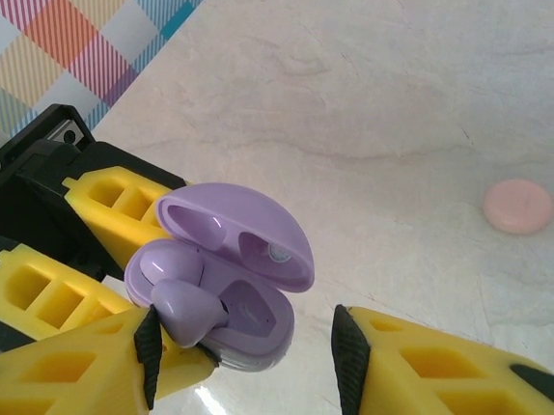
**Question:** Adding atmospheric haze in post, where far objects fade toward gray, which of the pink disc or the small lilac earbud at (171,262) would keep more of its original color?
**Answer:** the small lilac earbud

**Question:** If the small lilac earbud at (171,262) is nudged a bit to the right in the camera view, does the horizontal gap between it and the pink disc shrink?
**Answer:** yes

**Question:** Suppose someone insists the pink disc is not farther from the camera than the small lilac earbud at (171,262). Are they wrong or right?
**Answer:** wrong

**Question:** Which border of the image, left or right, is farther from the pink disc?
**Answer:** left

